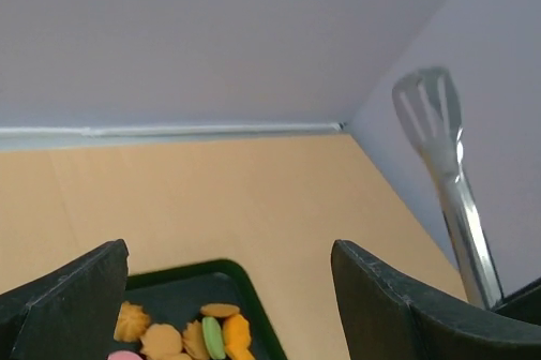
Q1. Estimate how far the tray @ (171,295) sits to the left or right of the gripper tips. I need it in millimeters. A rough figure will do. Positive means right.
A1. -75

Q2. what's the forward distance to the orange shaped cookie @ (236,327) from the fingertips along the gripper's axis
I need it in millimeters. A rough figure will do.
A2. 97

